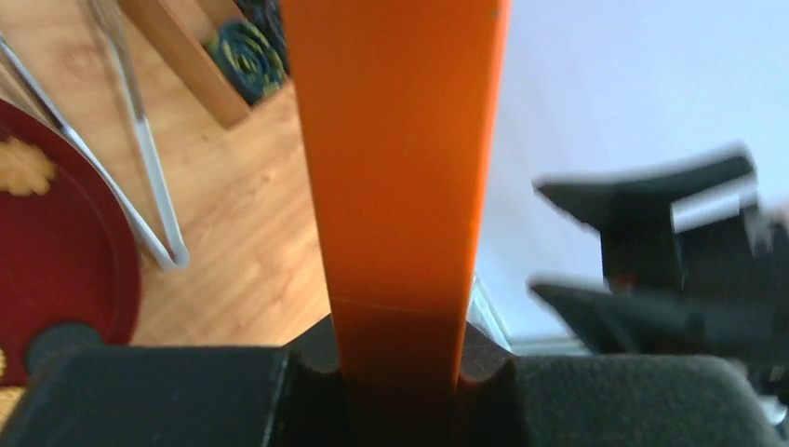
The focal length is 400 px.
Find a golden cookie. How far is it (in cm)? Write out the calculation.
Location: (28, 171)
Opposite edges: (27, 144), (27, 195)
Apparent size = 195 - 144 = 51 px
Actual size ≈ 3.9 cm
Depth = focal length × actual size / apparent size = 400 × 3.9 / 51 = 30.6 cm
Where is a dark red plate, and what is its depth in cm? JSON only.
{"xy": [70, 255], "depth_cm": 32.2}
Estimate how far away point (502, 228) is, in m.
0.827
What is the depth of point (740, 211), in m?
0.241
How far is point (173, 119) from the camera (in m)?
0.421
